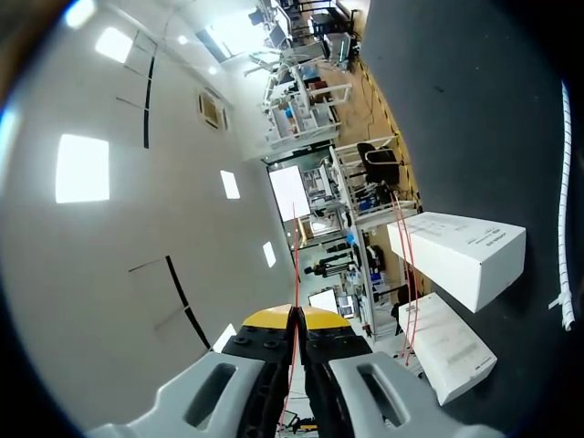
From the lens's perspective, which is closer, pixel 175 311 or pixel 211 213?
pixel 175 311

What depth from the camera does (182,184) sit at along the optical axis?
2211 mm

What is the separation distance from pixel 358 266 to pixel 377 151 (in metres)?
1.158

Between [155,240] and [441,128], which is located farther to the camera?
[155,240]

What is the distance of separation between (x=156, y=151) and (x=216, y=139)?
6.097ft

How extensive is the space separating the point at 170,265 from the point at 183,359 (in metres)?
1.019

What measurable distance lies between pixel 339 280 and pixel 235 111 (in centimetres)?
565.6

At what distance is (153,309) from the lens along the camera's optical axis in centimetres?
126.9

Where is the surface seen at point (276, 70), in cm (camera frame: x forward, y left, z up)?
(210.9, 30.1, 219.2)

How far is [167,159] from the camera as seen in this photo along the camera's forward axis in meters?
1.936

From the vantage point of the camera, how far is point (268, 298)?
13.310ft

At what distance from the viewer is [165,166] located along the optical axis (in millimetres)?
1901

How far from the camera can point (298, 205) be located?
2.275m

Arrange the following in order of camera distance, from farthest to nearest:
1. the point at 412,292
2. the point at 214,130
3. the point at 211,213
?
1. the point at 214,130
2. the point at 211,213
3. the point at 412,292

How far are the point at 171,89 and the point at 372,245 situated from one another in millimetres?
5032

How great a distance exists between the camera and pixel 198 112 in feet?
9.115

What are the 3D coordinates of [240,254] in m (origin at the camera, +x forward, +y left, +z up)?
(3.413, 1.043, -0.565)

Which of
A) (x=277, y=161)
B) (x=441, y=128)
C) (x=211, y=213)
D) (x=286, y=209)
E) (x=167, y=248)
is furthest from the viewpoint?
(x=277, y=161)

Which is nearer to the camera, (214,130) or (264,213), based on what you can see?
(214,130)

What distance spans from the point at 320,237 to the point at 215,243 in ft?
12.416

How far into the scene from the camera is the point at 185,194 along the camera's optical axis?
223.9 centimetres

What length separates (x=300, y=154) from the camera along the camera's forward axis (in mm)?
5744

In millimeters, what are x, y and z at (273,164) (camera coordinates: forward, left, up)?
(5932, 759, 1879)
